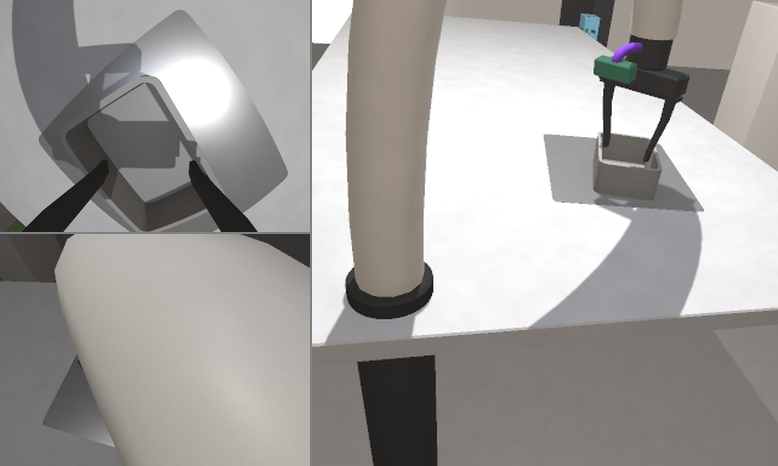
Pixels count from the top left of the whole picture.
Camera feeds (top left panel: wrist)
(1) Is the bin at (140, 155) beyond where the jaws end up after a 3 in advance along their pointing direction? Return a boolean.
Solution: False
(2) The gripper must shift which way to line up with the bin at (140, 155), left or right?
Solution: Left, judging by the image.
